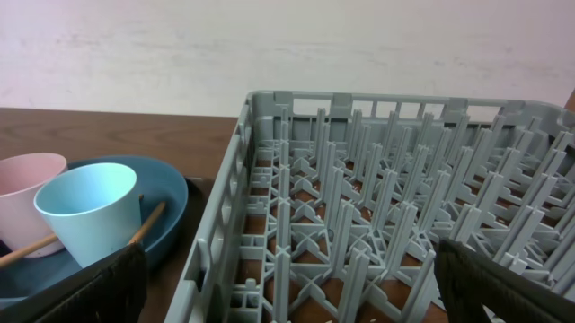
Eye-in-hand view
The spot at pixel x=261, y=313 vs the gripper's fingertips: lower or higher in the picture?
lower
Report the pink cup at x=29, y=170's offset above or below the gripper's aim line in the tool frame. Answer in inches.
2.3 in down
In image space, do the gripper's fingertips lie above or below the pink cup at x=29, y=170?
below
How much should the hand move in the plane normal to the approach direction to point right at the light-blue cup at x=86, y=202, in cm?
19.4 cm left and 8.3 cm down
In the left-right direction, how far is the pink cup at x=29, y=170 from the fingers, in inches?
10.3 in left
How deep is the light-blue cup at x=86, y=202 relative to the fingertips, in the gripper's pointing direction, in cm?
~16.6 cm
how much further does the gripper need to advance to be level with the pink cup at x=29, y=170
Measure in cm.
~18.9 cm
